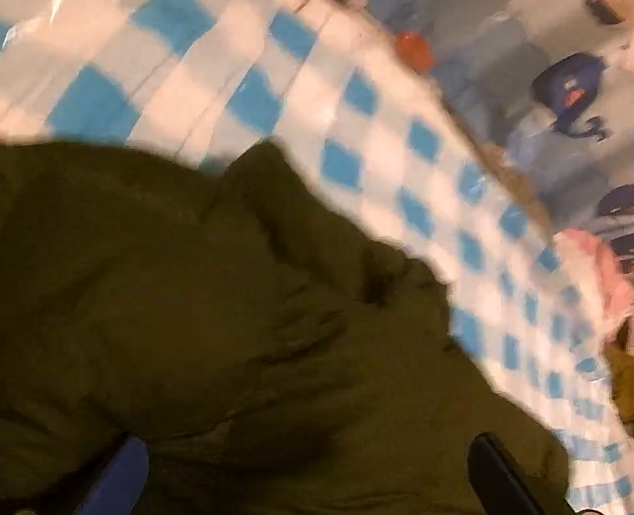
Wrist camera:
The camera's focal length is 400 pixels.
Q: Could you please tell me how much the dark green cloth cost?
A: Sorry, I can't tell its price.
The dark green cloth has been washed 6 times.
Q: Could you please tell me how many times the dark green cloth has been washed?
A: The dark green cloth has been washed 6 times.
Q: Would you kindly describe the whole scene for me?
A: A crumpled dark green cloth lies over a blue-and-white checked covering. In the upper right is a greyish surface with dark blue whale-like prints, and something pink sits near the right edge. Two gripper tips show at the bottom of the view.
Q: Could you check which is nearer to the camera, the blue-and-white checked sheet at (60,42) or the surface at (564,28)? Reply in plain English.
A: The nearer to the camera, of the blue-and-white checked sheet at (60,42) and the surface at (564,28), is the blue-and-white checked sheet at (60,42).
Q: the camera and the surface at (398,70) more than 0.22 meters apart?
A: yes
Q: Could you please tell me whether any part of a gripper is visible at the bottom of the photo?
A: Yes, it is.
